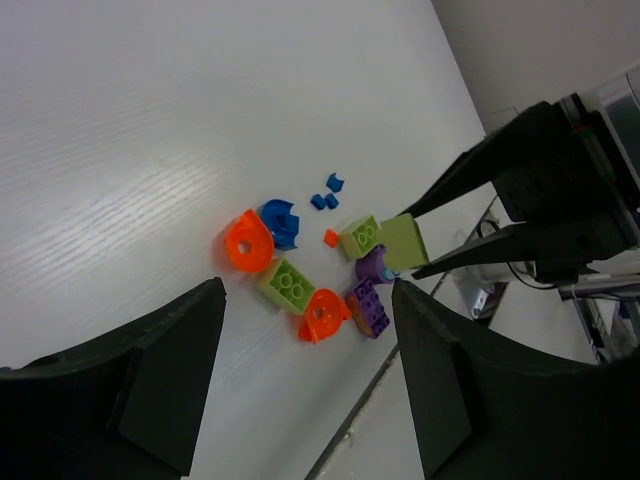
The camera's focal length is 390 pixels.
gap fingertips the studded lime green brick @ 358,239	0.29m
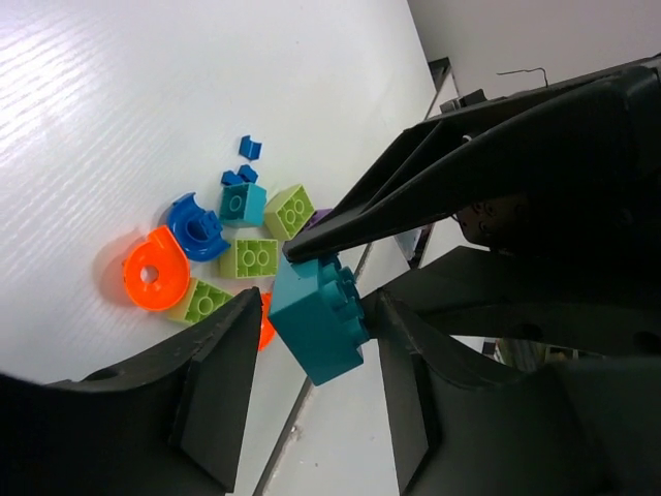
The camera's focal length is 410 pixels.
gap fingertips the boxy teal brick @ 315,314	0.02m
